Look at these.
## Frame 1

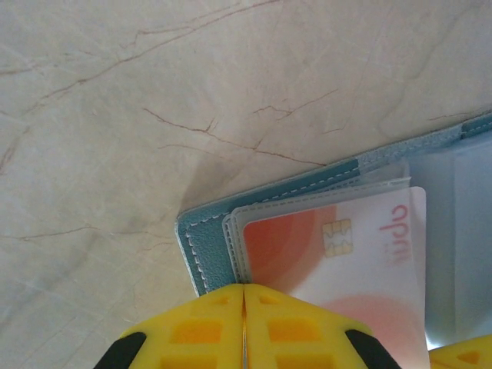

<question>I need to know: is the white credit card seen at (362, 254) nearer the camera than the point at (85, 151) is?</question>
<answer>No.</answer>
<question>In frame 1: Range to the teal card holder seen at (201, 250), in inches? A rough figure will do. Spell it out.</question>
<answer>Three inches.</answer>
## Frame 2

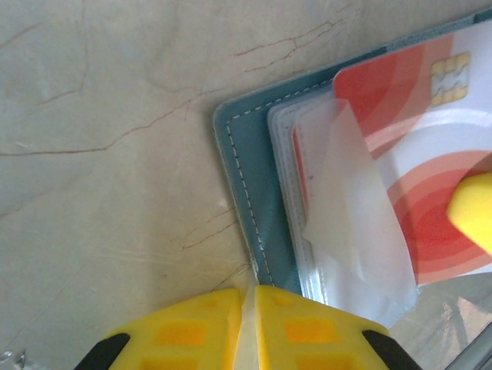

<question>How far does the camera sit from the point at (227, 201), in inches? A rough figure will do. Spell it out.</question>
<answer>Three inches.</answer>
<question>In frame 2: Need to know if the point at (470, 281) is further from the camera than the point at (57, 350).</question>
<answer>Yes.</answer>
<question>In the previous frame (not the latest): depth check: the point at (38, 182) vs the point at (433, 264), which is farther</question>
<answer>The point at (433, 264).</answer>
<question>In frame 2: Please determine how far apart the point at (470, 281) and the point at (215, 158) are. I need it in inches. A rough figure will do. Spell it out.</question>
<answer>Seven inches.</answer>
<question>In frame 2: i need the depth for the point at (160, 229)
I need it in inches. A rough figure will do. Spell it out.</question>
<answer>Three inches.</answer>
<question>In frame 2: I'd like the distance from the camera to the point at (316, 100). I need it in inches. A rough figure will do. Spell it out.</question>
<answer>Three inches.</answer>
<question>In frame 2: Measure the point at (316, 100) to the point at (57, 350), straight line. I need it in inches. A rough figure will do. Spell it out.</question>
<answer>Three inches.</answer>
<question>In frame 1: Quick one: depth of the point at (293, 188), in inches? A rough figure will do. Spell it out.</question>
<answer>Four inches.</answer>
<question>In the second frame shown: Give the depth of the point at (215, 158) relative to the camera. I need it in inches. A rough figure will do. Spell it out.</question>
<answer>Three inches.</answer>
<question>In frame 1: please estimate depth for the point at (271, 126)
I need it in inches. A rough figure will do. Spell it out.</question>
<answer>Three inches.</answer>
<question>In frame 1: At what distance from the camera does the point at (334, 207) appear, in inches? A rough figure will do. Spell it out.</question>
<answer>Three inches.</answer>
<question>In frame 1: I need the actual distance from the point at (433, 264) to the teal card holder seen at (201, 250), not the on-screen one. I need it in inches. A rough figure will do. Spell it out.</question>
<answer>Three inches.</answer>
